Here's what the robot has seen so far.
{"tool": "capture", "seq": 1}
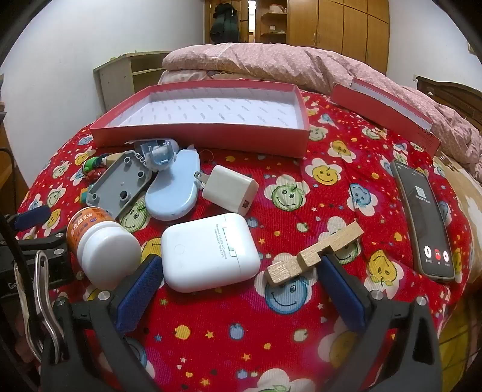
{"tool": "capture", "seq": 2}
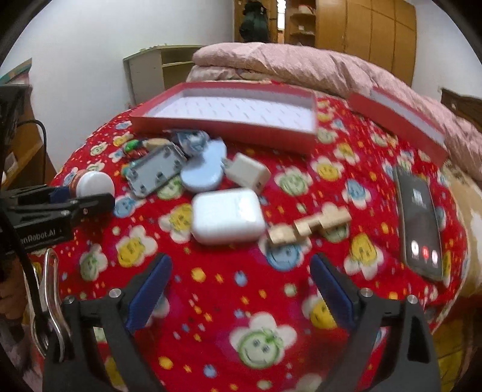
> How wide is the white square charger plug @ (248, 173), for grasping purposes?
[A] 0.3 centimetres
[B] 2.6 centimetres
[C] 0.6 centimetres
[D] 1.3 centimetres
B
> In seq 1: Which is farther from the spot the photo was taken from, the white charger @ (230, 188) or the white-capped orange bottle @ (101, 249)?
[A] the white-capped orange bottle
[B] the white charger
B
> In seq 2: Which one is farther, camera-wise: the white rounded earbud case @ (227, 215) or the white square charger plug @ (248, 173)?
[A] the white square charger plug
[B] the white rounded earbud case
A
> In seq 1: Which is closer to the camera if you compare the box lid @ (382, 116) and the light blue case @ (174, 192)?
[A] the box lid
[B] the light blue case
B
